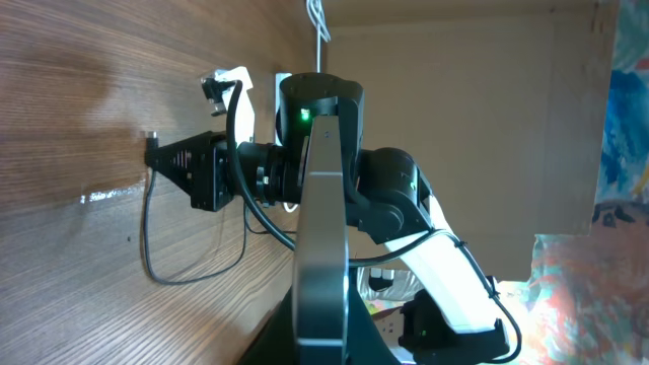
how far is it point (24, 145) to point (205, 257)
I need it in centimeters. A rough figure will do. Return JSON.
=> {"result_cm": 26}
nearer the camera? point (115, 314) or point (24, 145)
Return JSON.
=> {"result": "point (24, 145)"}
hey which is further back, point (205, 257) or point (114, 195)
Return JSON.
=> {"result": "point (205, 257)"}
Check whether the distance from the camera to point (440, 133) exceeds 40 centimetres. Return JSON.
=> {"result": true}
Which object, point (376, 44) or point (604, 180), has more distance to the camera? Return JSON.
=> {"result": "point (604, 180)"}
